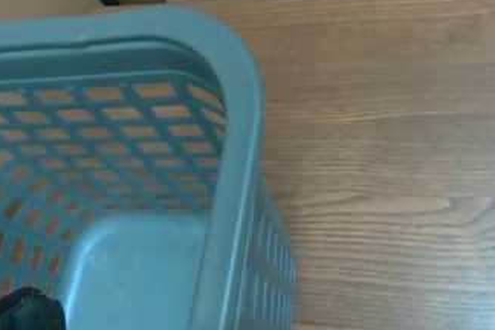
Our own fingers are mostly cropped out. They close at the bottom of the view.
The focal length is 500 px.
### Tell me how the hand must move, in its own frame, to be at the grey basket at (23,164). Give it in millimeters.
left 218, down 120 and forward 282

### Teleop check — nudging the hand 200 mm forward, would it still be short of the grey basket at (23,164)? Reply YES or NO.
YES.

